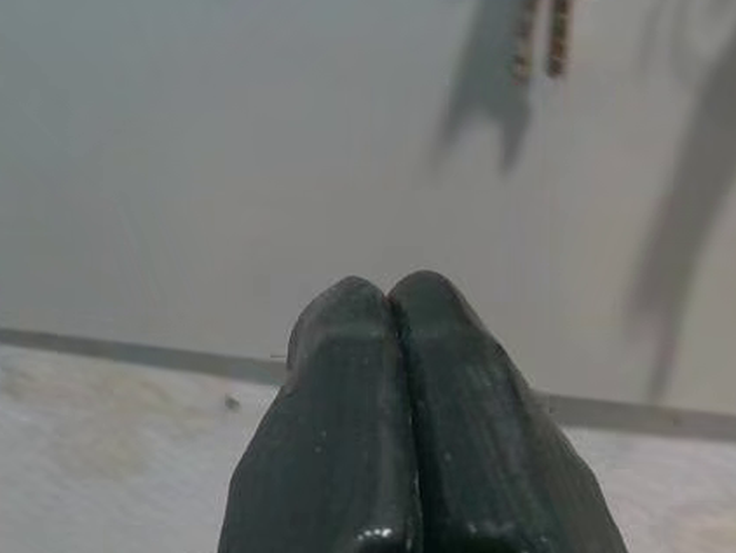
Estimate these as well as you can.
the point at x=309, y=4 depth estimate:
176 mm
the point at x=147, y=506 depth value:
237 mm
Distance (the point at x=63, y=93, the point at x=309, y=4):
76 mm
